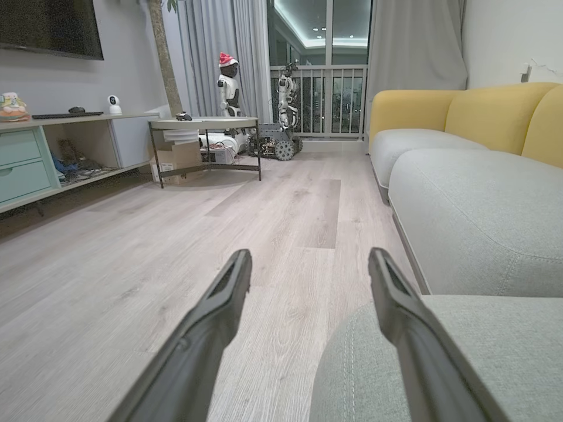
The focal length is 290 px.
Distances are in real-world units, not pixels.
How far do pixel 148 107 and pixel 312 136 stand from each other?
79.61 inches

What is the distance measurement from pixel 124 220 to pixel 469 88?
3191mm

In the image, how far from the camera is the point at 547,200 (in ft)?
2.059

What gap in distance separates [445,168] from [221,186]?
1625 millimetres

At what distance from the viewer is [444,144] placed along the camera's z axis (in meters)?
1.539

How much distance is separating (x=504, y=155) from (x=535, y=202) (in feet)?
2.244

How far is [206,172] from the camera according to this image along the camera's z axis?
2.698 metres

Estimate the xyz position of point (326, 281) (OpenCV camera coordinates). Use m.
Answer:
(0.154, 0.243, 0.995)

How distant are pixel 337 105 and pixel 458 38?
4.870ft

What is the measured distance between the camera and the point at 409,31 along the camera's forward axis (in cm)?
302.1

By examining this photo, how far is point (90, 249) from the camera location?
1.328m

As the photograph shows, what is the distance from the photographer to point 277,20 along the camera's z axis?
3652 millimetres

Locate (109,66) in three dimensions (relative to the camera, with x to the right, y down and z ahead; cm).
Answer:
(-133.8, -112.8, 237.3)

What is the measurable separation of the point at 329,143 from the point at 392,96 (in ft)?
4.169

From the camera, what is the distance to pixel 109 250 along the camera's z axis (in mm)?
1306

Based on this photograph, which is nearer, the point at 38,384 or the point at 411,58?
the point at 38,384

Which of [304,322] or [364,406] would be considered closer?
[364,406]

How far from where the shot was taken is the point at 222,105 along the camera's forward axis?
3346 millimetres

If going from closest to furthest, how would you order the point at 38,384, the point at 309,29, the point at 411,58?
the point at 38,384 < the point at 411,58 < the point at 309,29

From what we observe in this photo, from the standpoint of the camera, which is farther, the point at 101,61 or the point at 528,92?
the point at 101,61

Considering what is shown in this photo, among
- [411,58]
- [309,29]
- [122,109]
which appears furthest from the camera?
[309,29]

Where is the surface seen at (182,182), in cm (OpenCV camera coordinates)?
(-76.1, -22.0, 235.3)

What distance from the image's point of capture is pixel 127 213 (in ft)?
5.723
